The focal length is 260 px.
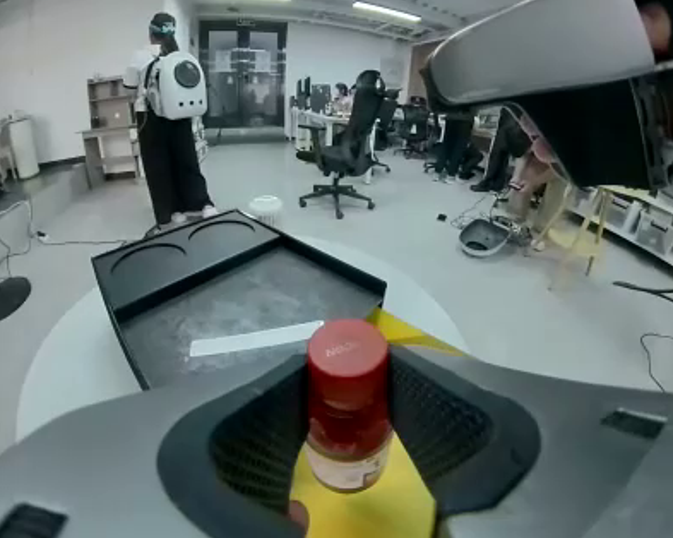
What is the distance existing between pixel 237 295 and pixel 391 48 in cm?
653.2

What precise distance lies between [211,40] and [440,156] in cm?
503.5

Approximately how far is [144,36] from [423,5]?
180.83 inches

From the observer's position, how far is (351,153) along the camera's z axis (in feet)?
6.234

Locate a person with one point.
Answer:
[172, 141]

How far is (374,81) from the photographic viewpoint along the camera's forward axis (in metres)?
1.599

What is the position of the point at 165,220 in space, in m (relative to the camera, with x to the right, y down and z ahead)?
(-1.332, -0.332, 1.791)

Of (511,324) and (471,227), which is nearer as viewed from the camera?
(511,324)

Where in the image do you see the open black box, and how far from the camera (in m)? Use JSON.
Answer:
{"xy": [233, 304], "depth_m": 0.236}

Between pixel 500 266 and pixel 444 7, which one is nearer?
pixel 500 266

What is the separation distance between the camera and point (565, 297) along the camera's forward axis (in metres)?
1.389

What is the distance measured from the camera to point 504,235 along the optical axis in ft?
5.716

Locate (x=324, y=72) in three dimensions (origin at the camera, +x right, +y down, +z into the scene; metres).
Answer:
(-0.305, -4.086, 4.444)

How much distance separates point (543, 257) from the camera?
1.759 meters

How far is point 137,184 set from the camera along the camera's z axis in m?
2.620

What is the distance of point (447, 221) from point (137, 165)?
3.563 meters

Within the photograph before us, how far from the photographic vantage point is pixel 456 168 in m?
3.267

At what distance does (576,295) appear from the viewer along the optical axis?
139.3cm

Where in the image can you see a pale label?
(345, 472)

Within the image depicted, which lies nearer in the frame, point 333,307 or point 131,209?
point 333,307
